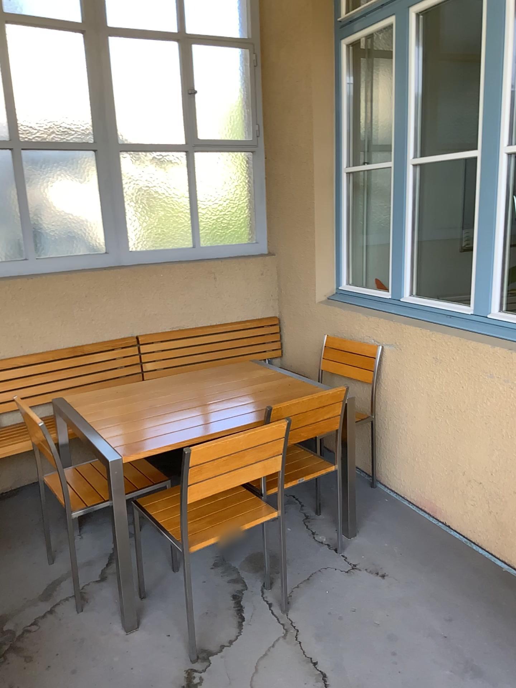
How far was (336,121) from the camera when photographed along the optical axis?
3562mm

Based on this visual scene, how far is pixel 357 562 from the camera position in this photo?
2654 mm

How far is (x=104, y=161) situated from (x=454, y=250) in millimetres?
2612

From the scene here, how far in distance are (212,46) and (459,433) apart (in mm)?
2959

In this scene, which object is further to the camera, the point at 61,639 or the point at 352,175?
the point at 352,175

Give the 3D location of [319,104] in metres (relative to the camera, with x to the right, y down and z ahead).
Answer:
(0.39, -1.43, 3.54)

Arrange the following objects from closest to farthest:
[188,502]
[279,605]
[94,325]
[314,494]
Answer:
[188,502], [279,605], [314,494], [94,325]

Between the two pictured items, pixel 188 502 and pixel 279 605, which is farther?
pixel 279 605

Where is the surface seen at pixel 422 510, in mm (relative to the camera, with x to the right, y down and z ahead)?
(881, 929, 3057)

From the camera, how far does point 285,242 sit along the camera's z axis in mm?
4062

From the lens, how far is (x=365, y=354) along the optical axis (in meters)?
3.31

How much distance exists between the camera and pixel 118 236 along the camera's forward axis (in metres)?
3.82

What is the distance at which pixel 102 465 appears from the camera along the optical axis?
2.51 metres

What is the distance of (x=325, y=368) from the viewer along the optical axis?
11.5ft

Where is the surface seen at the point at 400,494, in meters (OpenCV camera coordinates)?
(0.81, 0.89, 3.23)

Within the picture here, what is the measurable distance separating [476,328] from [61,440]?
1892mm

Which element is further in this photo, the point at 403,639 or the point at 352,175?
the point at 352,175

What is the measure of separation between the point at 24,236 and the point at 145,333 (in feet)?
3.17

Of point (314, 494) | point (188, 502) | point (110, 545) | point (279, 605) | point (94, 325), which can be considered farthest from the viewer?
point (94, 325)

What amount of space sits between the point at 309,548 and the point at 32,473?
177 centimetres

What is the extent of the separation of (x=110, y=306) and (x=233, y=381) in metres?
1.21

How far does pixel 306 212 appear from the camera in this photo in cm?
381

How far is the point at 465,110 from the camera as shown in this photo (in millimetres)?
4180
